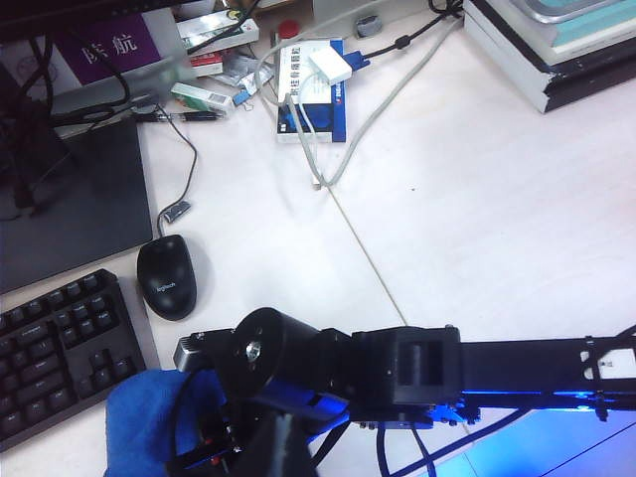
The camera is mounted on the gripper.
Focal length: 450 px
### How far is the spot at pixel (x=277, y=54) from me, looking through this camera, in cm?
I'd say 71.7 centimetres.

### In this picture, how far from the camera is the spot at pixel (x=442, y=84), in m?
The depth is 0.685 metres.

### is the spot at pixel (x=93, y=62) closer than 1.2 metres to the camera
yes

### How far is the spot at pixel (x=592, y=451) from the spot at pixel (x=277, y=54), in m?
1.165 metres

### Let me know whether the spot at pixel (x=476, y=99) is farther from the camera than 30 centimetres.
yes

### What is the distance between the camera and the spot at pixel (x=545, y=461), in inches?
Roughly 43.5 inches from the viewpoint.

